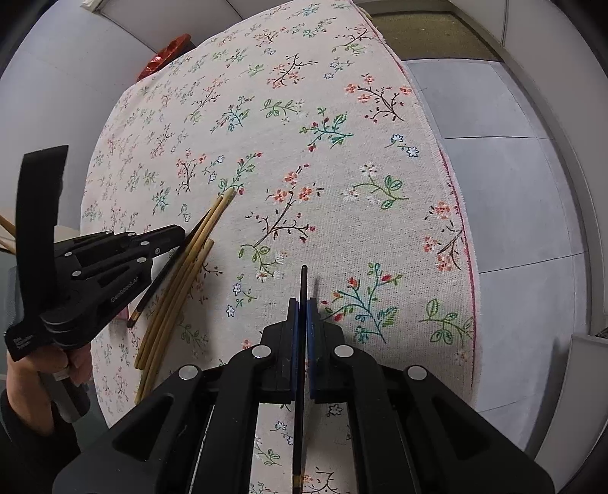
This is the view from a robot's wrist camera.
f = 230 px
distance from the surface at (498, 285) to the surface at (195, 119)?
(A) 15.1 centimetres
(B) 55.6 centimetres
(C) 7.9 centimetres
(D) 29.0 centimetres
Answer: (B) 55.6 centimetres
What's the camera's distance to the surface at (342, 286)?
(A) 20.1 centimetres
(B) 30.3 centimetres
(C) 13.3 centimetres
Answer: (C) 13.3 centimetres
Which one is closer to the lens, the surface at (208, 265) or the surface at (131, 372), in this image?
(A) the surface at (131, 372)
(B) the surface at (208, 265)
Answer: (B) the surface at (208, 265)
